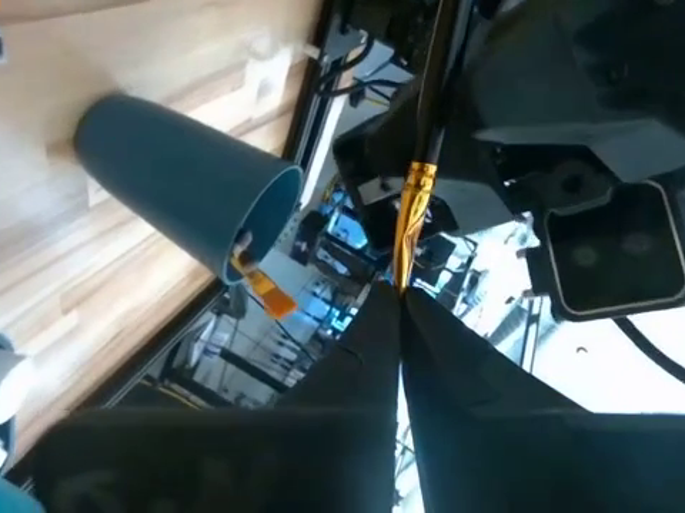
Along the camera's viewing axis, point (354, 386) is 0.06 m out.
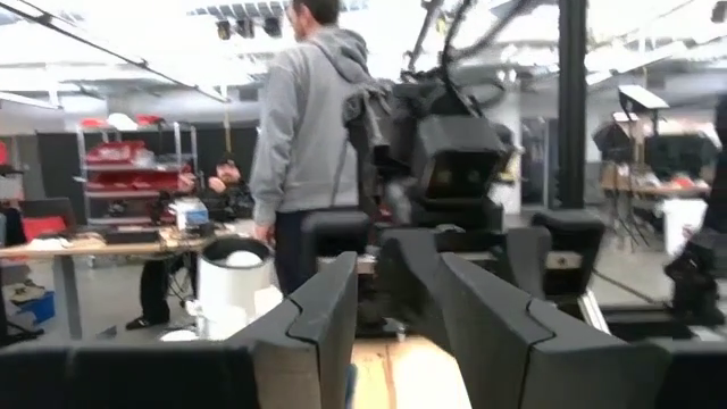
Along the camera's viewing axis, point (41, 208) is 2.19 m out.
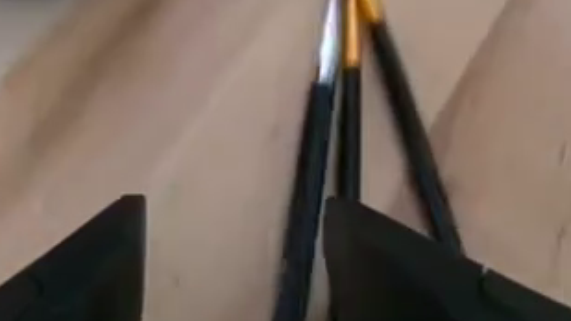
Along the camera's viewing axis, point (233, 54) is 0.15 m out.
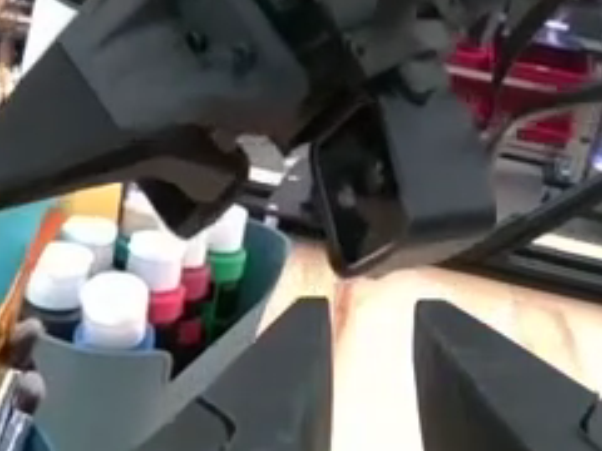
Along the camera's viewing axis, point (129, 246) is 0.43 m out.
